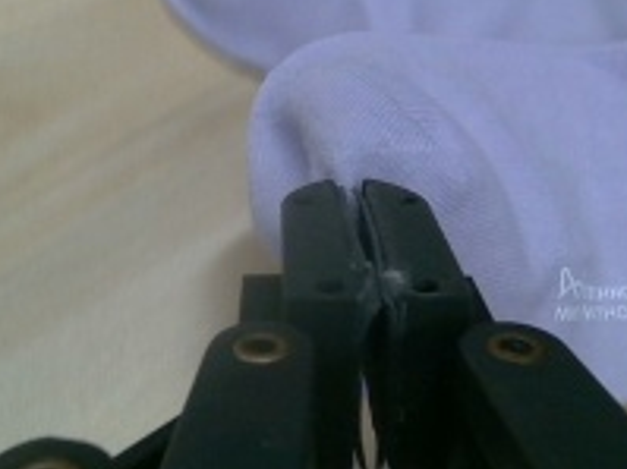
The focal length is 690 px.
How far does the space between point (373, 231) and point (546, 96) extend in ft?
0.295

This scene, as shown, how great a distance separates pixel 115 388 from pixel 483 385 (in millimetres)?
102

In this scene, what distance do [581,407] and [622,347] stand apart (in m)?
0.090

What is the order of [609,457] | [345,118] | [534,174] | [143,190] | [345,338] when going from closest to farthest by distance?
1. [609,457]
2. [345,338]
3. [345,118]
4. [534,174]
5. [143,190]

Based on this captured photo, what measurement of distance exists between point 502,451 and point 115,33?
16.7cm

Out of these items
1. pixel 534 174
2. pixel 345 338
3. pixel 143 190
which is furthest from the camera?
pixel 143 190

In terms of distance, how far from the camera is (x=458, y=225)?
125mm

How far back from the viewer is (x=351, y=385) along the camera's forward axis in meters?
0.082

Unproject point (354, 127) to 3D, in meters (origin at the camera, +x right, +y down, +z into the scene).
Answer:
(0.007, -0.019, 0.118)

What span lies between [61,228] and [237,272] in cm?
4.4

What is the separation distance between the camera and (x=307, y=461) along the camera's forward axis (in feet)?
0.195

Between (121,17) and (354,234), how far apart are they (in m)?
0.133

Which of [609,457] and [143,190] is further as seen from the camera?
[143,190]

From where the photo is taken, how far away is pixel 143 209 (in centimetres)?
17.0

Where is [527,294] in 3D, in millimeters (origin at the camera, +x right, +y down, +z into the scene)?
(41, 11, 133)

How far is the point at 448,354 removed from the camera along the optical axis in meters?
0.080

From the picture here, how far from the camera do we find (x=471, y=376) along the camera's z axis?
0.071 m

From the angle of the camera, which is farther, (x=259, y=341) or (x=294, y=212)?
(x=294, y=212)

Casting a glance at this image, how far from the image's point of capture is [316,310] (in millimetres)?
80

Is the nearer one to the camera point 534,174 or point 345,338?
point 345,338

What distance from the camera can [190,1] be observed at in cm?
19.9

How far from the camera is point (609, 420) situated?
63mm

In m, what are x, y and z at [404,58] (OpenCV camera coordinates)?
(0.019, -0.037, 0.140)
